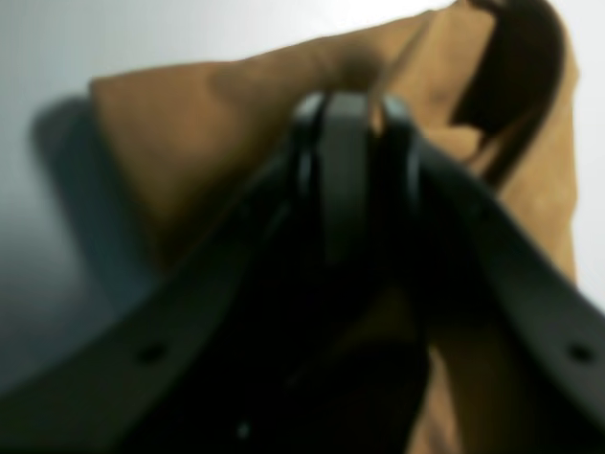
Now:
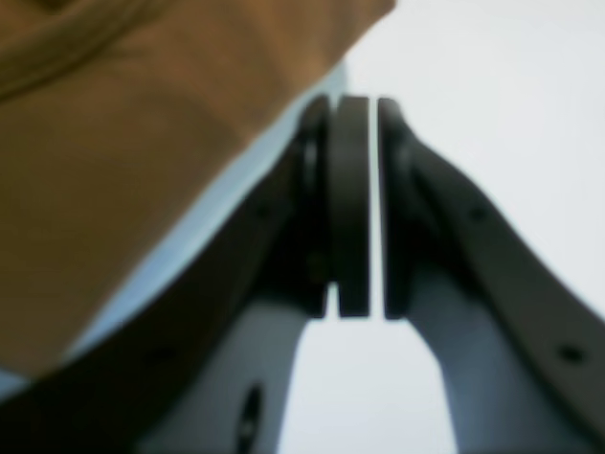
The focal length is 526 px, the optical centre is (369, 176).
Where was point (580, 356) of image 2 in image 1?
on the gripper
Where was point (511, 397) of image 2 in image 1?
on the gripper
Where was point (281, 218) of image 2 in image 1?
on the gripper
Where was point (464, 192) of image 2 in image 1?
on the gripper
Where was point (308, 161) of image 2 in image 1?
on the gripper
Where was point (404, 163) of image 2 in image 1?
on the gripper
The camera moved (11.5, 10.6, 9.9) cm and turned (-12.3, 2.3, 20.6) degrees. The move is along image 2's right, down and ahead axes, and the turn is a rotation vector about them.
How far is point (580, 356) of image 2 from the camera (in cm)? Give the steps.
Match in image 1: it moves with the camera, so can't triangulate
Depth ≈ 5.8 cm
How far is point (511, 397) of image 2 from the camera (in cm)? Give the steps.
Match in image 1: it moves with the camera, so can't triangulate
Depth ≈ 6.2 cm
